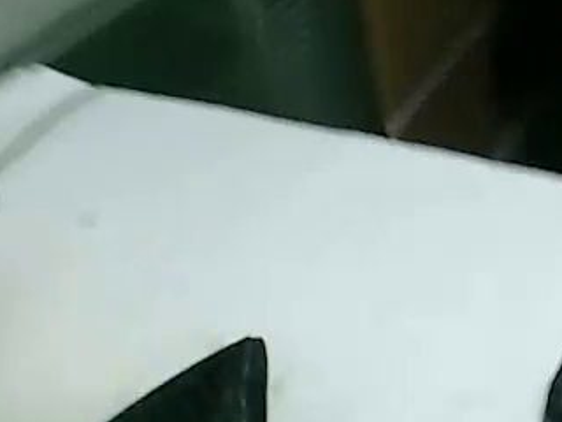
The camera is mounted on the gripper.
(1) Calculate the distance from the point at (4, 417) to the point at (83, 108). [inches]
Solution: 12.1 in or so.
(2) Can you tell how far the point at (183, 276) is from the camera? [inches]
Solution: I'd say 19.4 in.
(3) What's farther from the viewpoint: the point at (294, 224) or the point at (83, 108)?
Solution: That's the point at (83, 108).
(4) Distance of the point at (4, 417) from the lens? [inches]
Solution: Around 17.2 in.
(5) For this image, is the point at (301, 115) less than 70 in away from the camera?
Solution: Yes
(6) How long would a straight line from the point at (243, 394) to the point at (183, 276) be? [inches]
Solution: Roughly 14.5 in.
